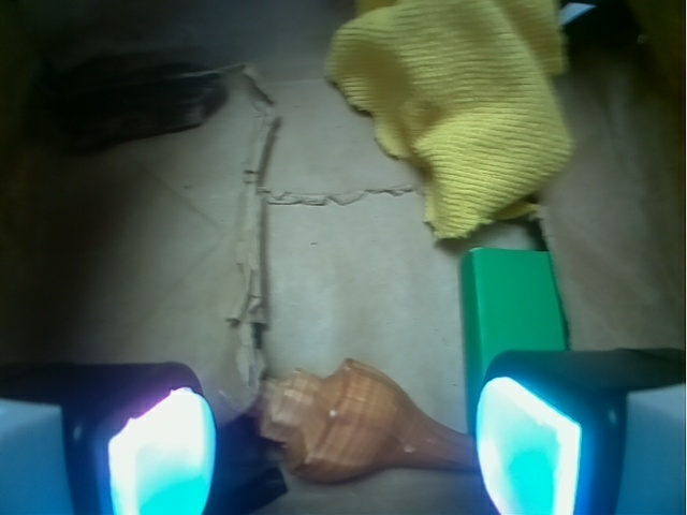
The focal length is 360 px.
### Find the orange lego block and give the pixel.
I don't see an orange lego block.

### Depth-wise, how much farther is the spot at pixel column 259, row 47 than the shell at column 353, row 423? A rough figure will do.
By about 3 inches.

